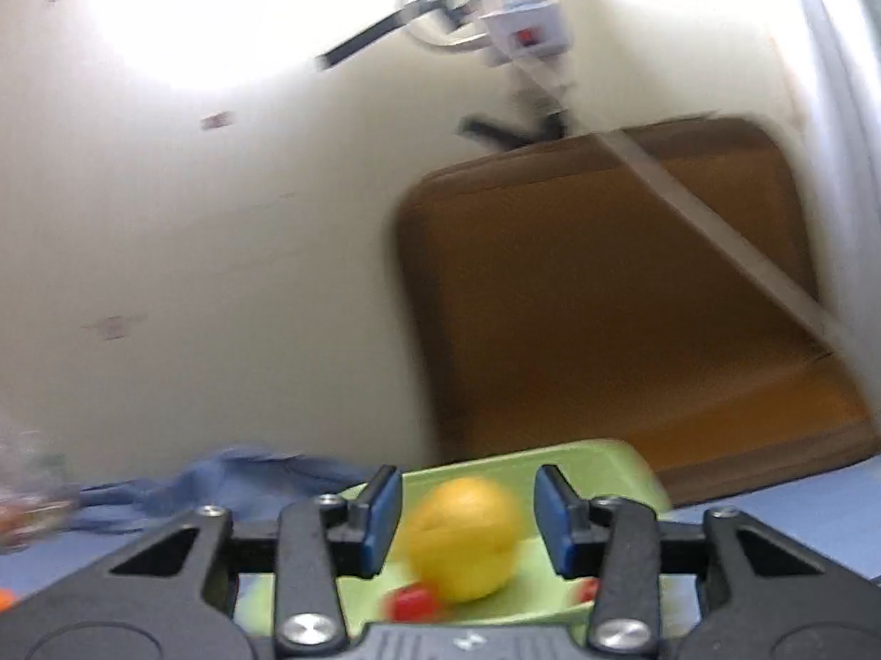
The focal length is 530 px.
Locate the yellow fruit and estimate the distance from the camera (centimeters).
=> (466, 540), 23.7 centimeters
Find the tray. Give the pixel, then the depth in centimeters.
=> (592, 464), 30.7 centimeters
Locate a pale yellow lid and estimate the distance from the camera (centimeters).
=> not in the image
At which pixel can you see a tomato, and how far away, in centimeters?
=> (414, 602), 22.4 centimeters
